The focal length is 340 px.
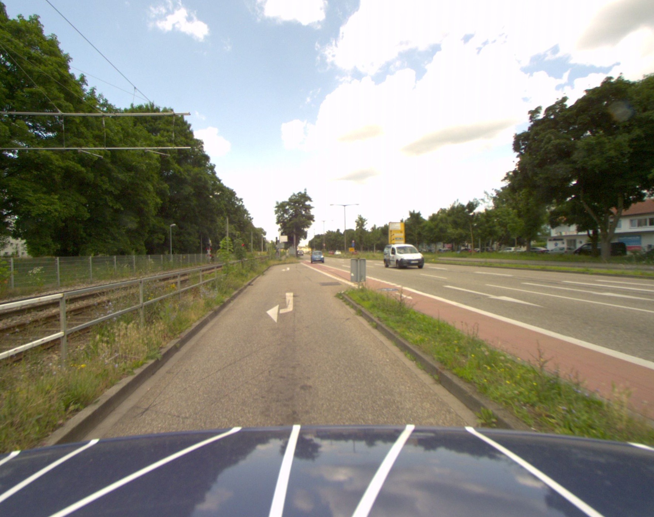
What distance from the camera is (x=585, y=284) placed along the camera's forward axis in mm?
13139

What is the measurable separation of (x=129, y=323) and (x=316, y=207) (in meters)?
57.4

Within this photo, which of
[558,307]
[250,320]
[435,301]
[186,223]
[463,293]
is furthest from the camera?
[186,223]

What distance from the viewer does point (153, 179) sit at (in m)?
29.4

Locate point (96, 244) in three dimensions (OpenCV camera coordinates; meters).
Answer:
(-17.92, -1.09, 24.44)

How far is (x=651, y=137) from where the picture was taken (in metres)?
23.8

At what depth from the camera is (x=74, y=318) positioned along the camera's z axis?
8089 millimetres

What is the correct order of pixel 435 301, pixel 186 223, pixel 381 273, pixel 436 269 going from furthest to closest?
pixel 186 223 → pixel 436 269 → pixel 381 273 → pixel 435 301

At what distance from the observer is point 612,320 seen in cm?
738

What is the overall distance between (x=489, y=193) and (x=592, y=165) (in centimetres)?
5587

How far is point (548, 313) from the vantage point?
8162 mm

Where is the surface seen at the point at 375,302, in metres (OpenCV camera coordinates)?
(1.14, 1.07, 8.43)

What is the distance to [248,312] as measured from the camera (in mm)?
9332

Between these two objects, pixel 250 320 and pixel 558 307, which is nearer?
pixel 250 320

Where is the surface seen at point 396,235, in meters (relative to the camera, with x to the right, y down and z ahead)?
(13.04, -4.49, 66.87)

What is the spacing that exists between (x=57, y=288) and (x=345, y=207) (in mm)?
53409

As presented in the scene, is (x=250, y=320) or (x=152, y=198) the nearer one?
(x=250, y=320)

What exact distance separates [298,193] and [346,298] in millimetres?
54350

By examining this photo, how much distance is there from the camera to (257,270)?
22.1 meters

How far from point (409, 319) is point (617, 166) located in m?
26.9

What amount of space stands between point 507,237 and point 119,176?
78.8 m

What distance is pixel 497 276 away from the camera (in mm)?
17134

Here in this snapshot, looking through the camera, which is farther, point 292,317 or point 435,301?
point 435,301
